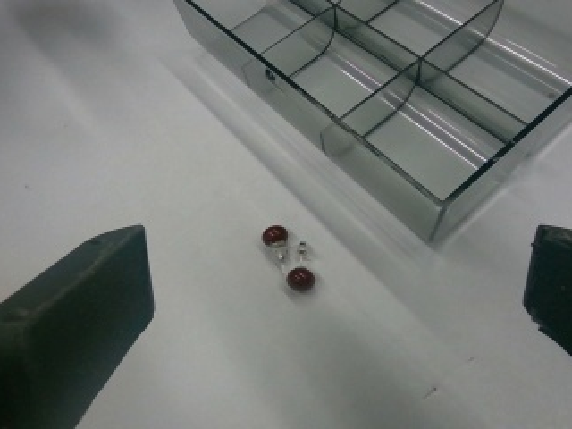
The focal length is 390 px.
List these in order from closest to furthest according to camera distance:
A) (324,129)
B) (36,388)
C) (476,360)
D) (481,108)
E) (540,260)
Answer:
(36,388)
(540,260)
(476,360)
(324,129)
(481,108)

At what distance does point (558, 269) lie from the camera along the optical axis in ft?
0.247

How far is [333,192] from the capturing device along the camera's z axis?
0.181 m

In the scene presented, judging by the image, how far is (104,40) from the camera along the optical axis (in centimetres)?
26.2

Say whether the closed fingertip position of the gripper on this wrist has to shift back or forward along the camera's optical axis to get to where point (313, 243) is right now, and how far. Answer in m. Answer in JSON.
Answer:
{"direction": "forward", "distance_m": 0.059}

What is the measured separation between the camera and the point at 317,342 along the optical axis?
0.153 metres

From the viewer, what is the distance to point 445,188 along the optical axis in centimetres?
17.0

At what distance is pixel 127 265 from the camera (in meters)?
0.079

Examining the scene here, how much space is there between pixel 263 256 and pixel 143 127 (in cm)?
10.8

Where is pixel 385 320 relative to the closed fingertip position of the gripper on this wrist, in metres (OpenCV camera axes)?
(0.025, 0.036, 0.039)

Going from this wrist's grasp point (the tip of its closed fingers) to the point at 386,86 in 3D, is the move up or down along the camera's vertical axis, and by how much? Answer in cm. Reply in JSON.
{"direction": "up", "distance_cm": 7.0}

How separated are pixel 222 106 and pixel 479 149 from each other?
13.5 cm

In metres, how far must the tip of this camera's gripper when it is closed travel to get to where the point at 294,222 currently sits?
0.066

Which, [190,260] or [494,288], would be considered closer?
[494,288]

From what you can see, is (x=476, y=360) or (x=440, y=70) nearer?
(x=476, y=360)

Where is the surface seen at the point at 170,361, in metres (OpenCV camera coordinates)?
(-0.047, 0.060, 0.160)

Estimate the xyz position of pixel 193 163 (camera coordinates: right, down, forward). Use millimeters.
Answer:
(-47, -26, 203)

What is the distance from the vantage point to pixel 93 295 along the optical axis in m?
0.069

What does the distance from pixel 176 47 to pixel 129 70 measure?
0.032 m

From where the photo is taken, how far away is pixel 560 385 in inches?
5.15

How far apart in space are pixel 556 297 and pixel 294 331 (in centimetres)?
10.0

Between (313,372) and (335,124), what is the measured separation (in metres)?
0.095

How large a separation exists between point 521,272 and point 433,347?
0.047m

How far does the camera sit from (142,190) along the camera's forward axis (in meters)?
0.201

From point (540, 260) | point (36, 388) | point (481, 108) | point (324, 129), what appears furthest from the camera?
point (481, 108)

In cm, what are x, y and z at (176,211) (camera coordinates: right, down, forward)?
(-5.3, -0.1, 19.2)

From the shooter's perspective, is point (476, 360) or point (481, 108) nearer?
point (476, 360)
